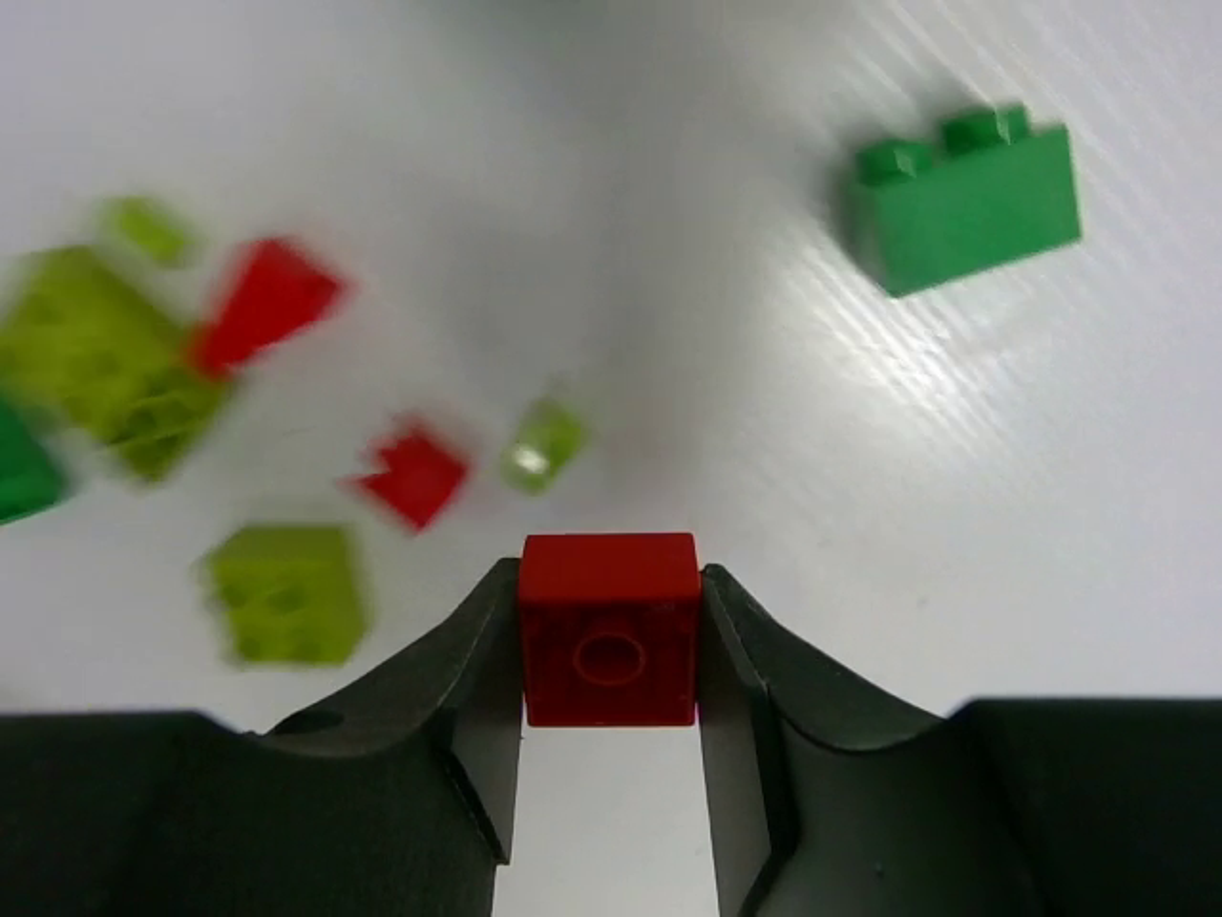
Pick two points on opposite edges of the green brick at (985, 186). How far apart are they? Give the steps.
Real size ≈ 4.5 cm
Edge pixels: (841, 233), (1072, 159)
Apparent size = √((1072 − 841)² + (233 − 159)²) = 243 px
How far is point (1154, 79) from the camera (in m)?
0.14
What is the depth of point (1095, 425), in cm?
16.9
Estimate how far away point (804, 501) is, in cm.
18.3
